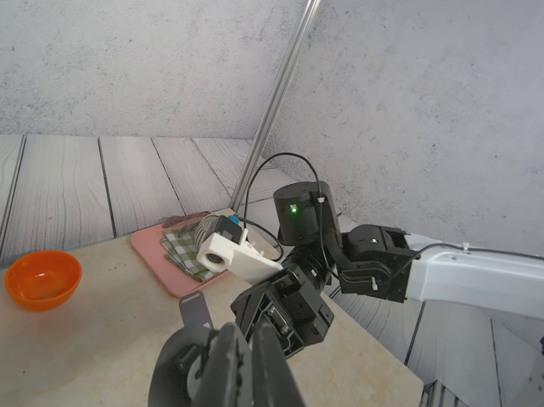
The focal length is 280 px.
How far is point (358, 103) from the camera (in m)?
0.756
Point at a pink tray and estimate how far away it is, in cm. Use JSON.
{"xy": [145, 239], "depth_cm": 71.2}
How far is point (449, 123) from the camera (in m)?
0.633
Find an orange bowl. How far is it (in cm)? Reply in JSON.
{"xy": [44, 277], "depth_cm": 51.7}
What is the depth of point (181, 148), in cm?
76.1
